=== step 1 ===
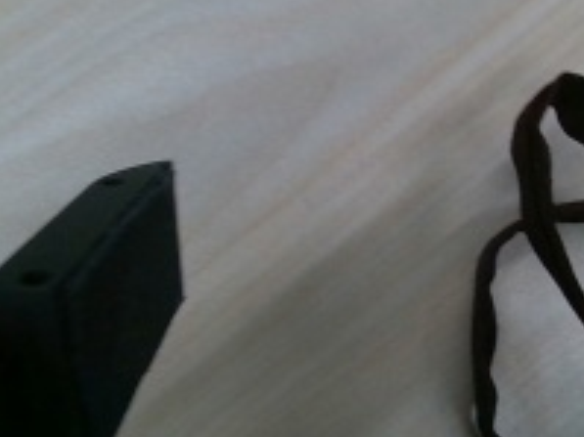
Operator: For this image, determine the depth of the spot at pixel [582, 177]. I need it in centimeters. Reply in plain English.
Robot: Looks like 14.1 centimetres.
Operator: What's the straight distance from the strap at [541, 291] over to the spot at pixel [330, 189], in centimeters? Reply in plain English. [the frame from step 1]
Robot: About 5.3 centimetres.
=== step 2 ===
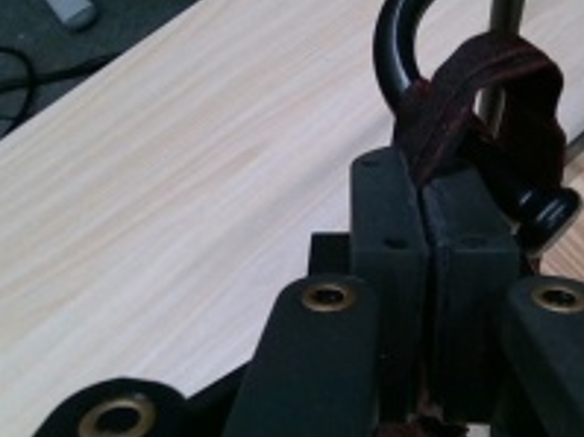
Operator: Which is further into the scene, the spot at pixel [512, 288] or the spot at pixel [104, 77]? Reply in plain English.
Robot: Looks like the spot at pixel [104, 77].
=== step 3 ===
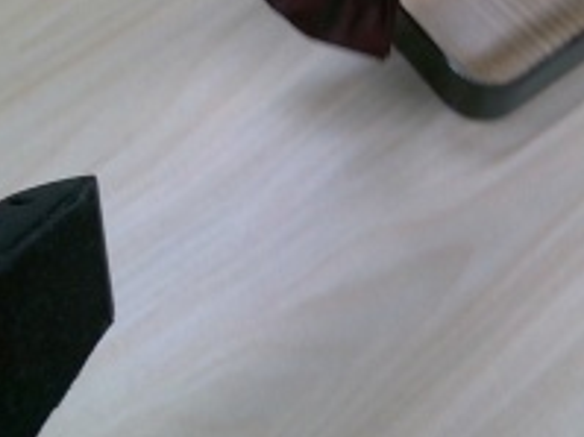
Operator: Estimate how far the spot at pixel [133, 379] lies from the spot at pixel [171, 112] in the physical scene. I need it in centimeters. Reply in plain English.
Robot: Around 10.6 centimetres, point to point.
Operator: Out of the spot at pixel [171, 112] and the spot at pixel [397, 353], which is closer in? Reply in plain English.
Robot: The spot at pixel [397, 353] is the nearer one.
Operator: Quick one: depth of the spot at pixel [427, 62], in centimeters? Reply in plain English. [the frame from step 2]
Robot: 34.4 centimetres.
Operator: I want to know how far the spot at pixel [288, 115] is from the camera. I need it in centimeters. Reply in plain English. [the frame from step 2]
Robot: It's roughly 34.8 centimetres from the lens.
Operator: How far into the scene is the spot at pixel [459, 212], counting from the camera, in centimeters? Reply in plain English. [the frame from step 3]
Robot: I'd estimate 23.8 centimetres.
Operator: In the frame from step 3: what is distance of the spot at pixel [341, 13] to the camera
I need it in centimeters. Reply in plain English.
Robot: I'd estimate 22.2 centimetres.
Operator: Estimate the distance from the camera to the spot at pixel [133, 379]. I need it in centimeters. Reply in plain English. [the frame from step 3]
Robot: I'd estimate 23.7 centimetres.
